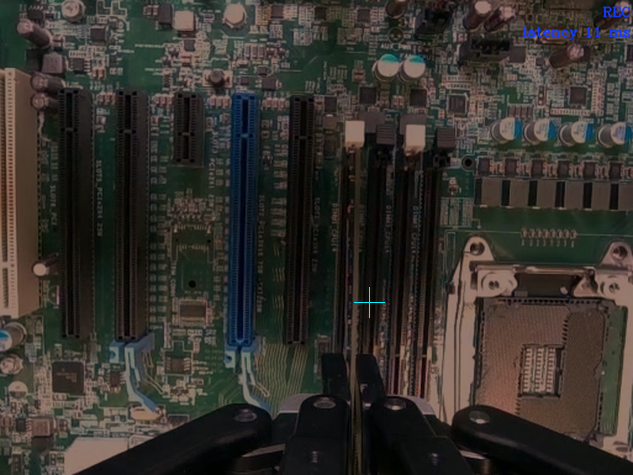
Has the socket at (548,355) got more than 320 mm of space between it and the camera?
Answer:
No
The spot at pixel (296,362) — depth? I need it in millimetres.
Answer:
Approximately 188 mm
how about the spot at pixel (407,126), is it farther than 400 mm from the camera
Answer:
No
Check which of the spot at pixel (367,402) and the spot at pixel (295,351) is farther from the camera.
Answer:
The spot at pixel (295,351)
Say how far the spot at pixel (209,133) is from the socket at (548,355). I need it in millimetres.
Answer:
Approximately 156 mm
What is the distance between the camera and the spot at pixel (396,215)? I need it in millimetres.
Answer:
Approximately 181 mm
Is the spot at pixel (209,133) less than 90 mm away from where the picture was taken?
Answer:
No
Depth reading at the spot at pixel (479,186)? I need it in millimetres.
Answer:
Approximately 182 mm
